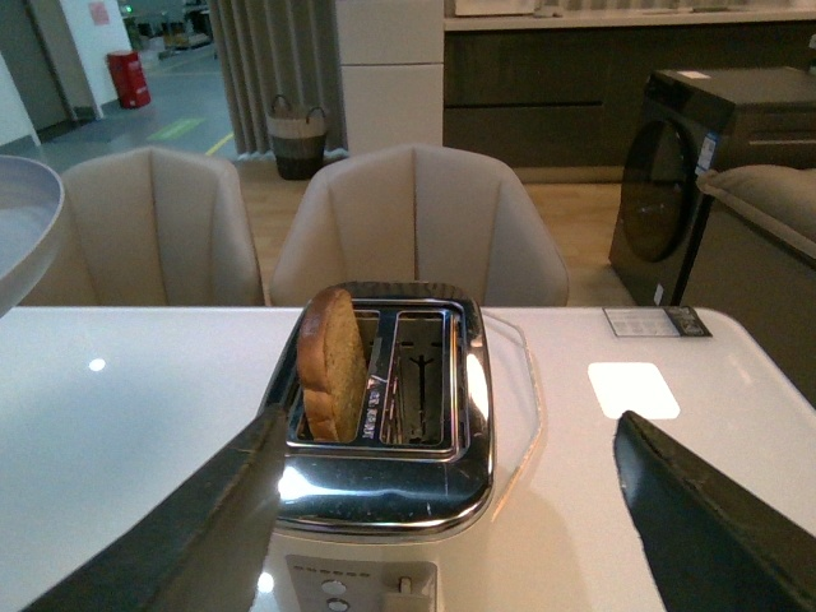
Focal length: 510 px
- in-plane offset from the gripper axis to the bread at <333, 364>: Left 0.06 m, then down 0.13 m.
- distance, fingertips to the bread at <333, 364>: 0.24 m.
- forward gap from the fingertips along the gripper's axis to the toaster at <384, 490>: 0.11 m.
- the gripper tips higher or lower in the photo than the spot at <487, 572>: Higher.
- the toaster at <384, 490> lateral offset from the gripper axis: Left 0.02 m.
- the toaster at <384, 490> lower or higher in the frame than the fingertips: Lower.
